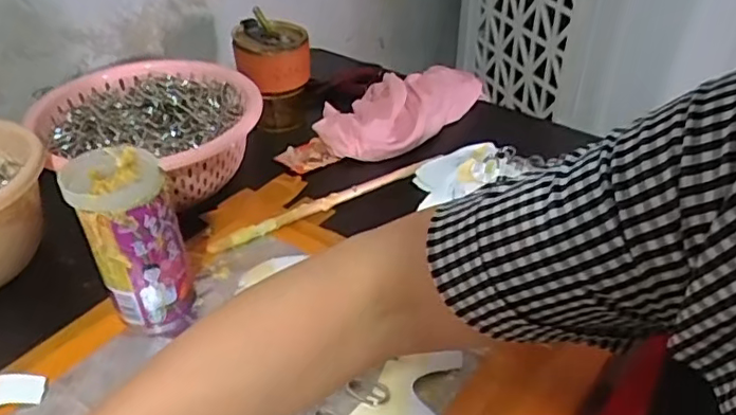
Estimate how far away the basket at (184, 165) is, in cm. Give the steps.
Opposite edges: (49, 91), (231, 178)
Actual span ~ 20.8 cm
Span in pixels = sqrt((231 - 49)**2 + (178 - 91)**2) = 202 px
Focal length ~ 620 px
Depth = focal length * actual span / span in pixels = 620 * 20.8 / 202 = 63.8 cm
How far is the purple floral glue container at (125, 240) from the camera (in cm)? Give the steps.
Opposite edges: (93, 150), (181, 331)
Actual span ~ 15.5 cm
Span in pixels = sqrt((181 - 93)**2 + (331 - 150)**2) = 201 px
Depth = focal length * actual span / span in pixels = 620 * 15.5 / 201 = 47.8 cm
